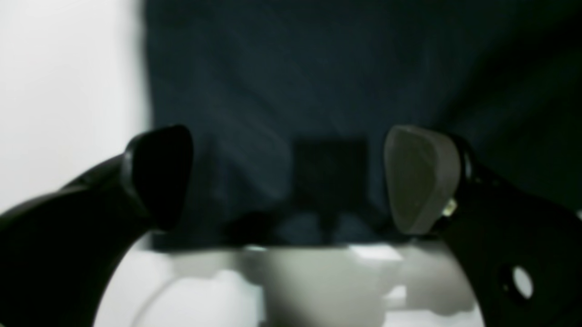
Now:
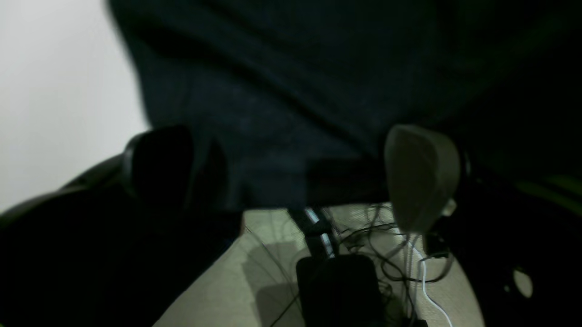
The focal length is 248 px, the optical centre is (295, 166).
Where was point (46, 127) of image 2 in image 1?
out of view
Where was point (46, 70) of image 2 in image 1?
out of view
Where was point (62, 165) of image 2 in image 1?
out of view
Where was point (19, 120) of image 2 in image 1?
out of view
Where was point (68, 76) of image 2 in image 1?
out of view
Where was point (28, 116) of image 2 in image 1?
out of view
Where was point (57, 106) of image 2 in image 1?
out of view
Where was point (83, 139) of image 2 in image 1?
out of view
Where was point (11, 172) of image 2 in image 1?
out of view
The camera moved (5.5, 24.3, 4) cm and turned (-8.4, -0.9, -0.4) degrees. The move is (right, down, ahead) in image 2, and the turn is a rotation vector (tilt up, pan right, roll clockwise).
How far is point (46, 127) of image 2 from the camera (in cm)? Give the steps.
Same point in image 1: out of view, so can't triangulate
Estimated depth ≈ 18.5 cm
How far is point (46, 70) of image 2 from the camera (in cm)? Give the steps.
Same point in image 1: out of view, so can't triangulate
Estimated depth ≈ 17.2 cm
